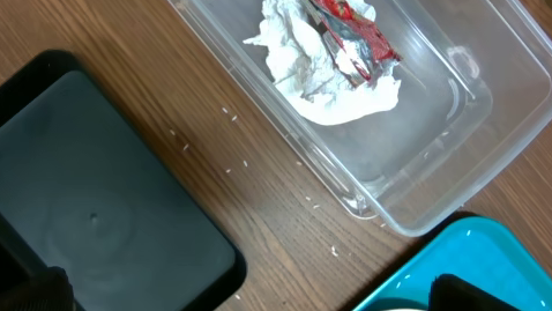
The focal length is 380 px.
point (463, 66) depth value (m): 0.387
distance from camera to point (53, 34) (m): 0.351
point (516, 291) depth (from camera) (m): 0.402
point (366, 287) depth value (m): 0.387
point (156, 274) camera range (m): 0.358
